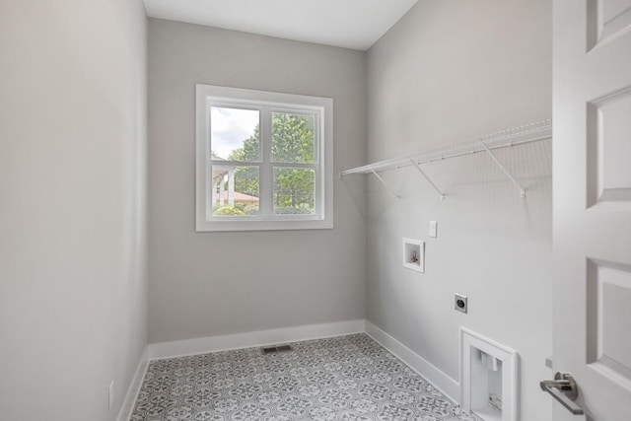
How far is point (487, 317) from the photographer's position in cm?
199

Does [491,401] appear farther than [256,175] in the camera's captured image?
No

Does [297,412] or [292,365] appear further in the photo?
[292,365]

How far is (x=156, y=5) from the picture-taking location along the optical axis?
267 cm

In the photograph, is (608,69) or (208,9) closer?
(608,69)

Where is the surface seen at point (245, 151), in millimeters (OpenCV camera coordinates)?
(-656, -550, 3199)

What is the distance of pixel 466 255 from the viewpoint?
2160 mm

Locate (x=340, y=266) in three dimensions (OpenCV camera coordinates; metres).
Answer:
(0.25, 0.56, 3.40)

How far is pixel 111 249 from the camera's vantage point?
1.76 metres

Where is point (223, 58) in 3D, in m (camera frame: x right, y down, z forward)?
(-0.81, -1.34, 3.03)

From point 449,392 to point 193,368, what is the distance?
6.18 feet

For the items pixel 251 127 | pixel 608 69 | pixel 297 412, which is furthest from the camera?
pixel 251 127

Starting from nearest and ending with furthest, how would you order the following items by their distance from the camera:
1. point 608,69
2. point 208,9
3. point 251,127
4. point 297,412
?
point 608,69
point 297,412
point 208,9
point 251,127

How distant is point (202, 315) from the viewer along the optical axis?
118 inches

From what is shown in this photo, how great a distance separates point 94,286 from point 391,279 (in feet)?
7.42

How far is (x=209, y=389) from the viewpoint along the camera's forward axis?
237 cm

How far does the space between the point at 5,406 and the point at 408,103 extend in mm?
2790

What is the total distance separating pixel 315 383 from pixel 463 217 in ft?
5.05

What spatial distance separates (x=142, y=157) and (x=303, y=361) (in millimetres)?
2039

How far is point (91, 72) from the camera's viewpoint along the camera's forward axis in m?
1.44

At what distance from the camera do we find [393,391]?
235 centimetres

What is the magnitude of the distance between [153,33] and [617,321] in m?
3.36

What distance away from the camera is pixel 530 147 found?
1714 mm
